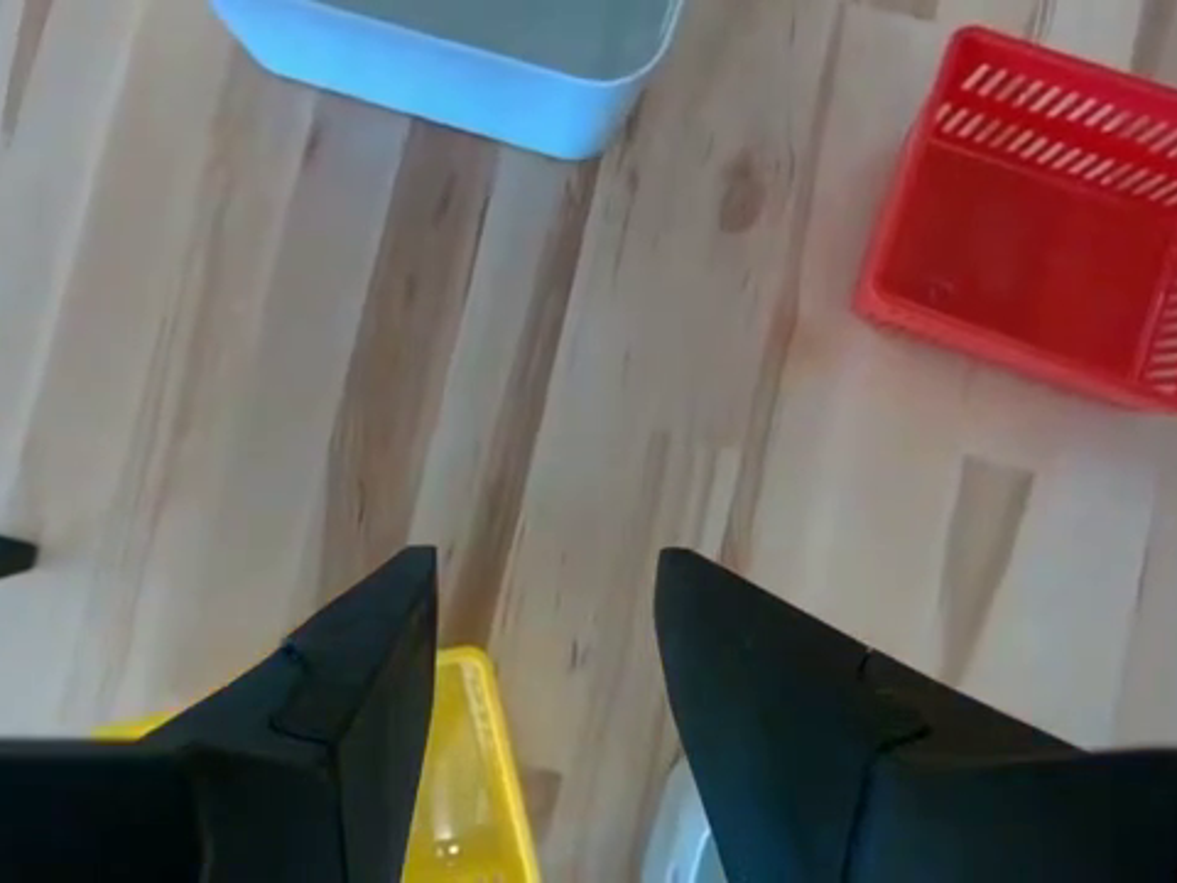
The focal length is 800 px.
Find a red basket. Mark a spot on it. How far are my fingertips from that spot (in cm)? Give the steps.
Where the fingertips would meet: pixel (563, 586), depth ≈ 11.0 cm
Red basket: pixel (1067, 253), depth ≈ 34.4 cm
Ahead = object depth − fingertip depth = 34.4 − 11.0 = 23.4 cm
Right of the fingertips ≈ 24.4 cm
Down from the fingertips ≈ -10.4 cm
Total distance = √(ahead² + right² + down²) = √(23.4² + 24.4² + (-10.4)²) = 35.4 cm
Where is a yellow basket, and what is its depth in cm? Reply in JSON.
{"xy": [469, 844], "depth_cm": 34.0}
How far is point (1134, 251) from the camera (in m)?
0.344
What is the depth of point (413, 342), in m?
0.353
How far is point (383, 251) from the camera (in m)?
0.356
